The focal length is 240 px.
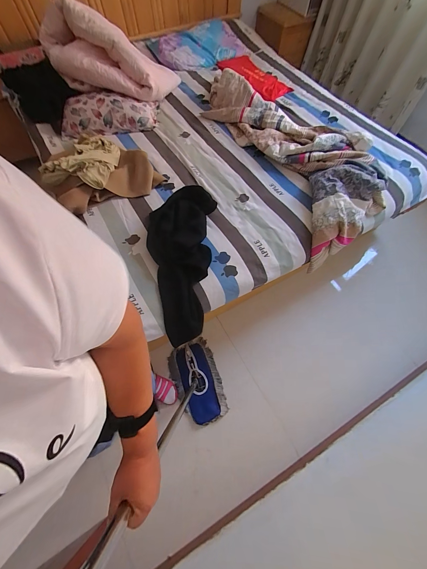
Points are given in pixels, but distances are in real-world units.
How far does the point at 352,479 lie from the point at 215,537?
56.1cm

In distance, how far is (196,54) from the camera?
1693 mm

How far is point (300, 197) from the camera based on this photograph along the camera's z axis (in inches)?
45.65

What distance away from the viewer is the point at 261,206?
1.133 m

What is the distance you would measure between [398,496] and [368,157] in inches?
51.10

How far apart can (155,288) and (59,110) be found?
3.863 feet

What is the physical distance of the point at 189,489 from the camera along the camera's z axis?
109.2 centimetres

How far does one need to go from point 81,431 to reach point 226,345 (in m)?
1.157

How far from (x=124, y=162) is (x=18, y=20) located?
3.978 ft

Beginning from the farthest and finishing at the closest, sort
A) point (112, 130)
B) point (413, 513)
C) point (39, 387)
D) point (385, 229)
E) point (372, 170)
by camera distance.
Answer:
point (385, 229), point (112, 130), point (372, 170), point (413, 513), point (39, 387)

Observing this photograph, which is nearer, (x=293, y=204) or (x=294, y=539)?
(x=294, y=539)

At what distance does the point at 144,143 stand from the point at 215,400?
1.438 metres

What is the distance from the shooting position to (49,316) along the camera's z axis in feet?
0.539

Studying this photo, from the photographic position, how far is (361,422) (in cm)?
109.7

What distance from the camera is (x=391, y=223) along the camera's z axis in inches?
78.09

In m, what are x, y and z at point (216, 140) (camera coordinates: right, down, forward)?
(0.015, -0.842, 1.395)

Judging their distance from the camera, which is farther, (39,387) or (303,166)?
(303,166)

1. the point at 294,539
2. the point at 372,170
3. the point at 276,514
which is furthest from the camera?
the point at 372,170

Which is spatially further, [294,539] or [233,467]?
[233,467]

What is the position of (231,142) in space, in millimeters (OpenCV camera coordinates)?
(101, -817, 1371)

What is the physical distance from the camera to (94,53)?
1319 mm

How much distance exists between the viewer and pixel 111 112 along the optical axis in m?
1.288

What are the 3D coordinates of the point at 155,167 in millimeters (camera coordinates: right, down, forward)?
(-306, -621, 1271)
